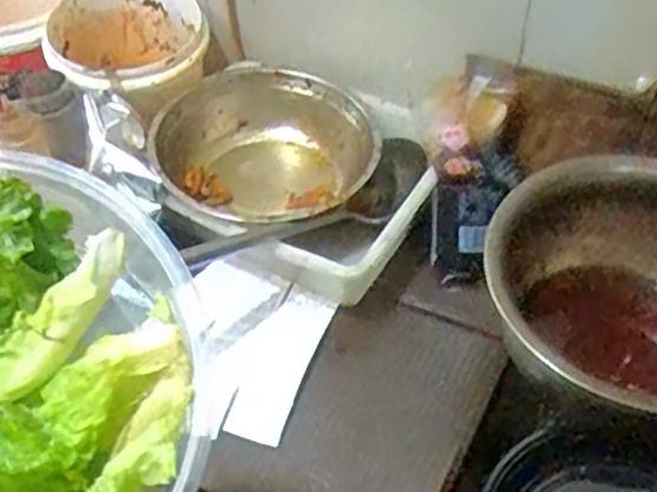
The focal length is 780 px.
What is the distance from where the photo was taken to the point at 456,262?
2.702 ft

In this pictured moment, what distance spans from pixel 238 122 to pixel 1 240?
0.581 meters

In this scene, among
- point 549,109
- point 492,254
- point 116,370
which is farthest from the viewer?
point 549,109

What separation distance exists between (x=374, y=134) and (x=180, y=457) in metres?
0.592

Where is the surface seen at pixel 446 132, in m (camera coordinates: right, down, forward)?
(0.122, -0.117, 0.816)

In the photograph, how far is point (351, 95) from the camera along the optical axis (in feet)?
2.987

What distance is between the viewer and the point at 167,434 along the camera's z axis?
1.093ft

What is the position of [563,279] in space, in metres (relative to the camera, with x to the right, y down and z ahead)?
(0.240, 0.034, 0.812)

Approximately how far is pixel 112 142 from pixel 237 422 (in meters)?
0.347

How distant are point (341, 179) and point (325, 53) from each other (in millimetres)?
193

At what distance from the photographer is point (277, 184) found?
0.933m

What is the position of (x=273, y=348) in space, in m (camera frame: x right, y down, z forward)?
(-0.056, 0.105, 0.800)

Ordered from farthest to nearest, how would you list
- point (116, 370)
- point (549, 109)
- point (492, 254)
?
1. point (549, 109)
2. point (492, 254)
3. point (116, 370)

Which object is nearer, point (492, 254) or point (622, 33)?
point (492, 254)

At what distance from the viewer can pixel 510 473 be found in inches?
25.37

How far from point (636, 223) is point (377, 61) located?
15.69 inches

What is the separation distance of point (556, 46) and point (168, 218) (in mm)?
442

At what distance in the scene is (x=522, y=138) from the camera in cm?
81.3

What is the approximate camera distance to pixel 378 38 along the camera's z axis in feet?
3.249

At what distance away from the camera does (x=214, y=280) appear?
2.746ft

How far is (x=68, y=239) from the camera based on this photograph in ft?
1.295

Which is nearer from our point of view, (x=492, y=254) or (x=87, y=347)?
(x=87, y=347)
